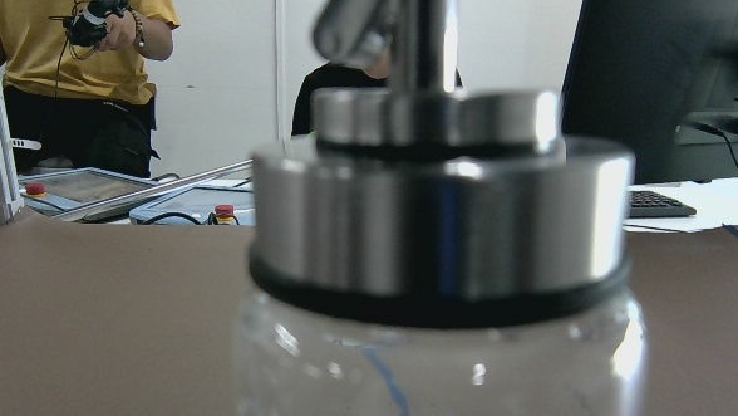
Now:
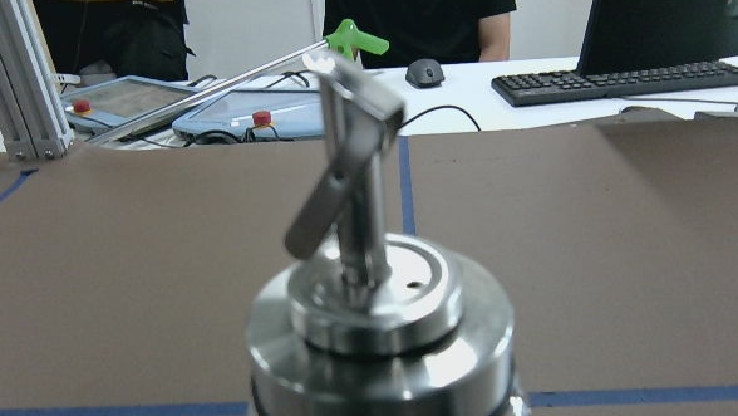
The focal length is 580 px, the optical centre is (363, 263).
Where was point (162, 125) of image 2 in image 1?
[118, 213]
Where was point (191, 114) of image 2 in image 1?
[150, 205]
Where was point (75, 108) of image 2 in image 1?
[29, 191]
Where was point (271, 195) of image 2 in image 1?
[233, 272]
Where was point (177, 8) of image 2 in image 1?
[147, 112]
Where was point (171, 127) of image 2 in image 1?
[127, 216]
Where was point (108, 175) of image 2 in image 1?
[55, 244]
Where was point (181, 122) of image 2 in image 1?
[139, 211]
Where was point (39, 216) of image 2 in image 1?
out of view
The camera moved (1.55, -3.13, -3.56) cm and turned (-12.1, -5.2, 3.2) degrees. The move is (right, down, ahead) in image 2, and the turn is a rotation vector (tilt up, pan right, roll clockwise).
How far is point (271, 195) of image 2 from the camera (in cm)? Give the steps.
Match in image 1: (233, 272)
Lens distortion: small
With the camera's turn undone = (233, 272) rotated by (12.1, 5.2, -3.2) degrees = (283, 155)
Disparity in y = 155 - 195 = -40 px
Pixels from centre = 155 - 263 = -108 px
Depth = (focal length · move down - pixels from centre · move ahead) / disparity = (580 · (-3.13) - (-108) · (-3.56)) / (-40) = (-1815.4 - 384.48) / (-40) = -2199.88 / (-40) = 55.0 cm
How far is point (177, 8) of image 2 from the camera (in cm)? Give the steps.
Match in image 1: (147, 112)
Lens distortion: small
With the camera's turn undone = (147, 112) rotated by (12.1, 5.2, -3.2) degrees = (179, -9)
Disparity in y = -9 - 8 = -17 px
Pixels from centre = -9 - 263 = -272 px
Depth = (focal length · move down - pixels from centre · move ahead) / disparity = (580 · (-3.13) - (-272) · (-3.56)) / (-17) = (-1815.4 - 968.32) / (-17) = -2783.72 / (-17) = 163.7 cm
